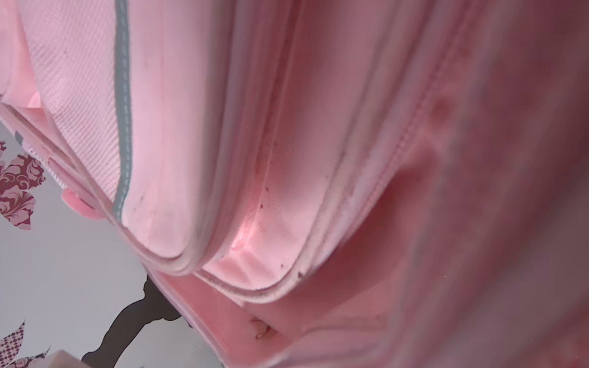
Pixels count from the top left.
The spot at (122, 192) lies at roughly 5.7 inches from the camera.
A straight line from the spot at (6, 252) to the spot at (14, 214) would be 2.5 inches long.
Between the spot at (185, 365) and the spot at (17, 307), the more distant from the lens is the spot at (185, 365).
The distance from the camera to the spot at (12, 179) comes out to 23.6 inches.
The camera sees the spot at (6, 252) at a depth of 22.3 inches.
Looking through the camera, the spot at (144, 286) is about 25.4 inches away.
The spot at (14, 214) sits 23.1 inches from the camera.
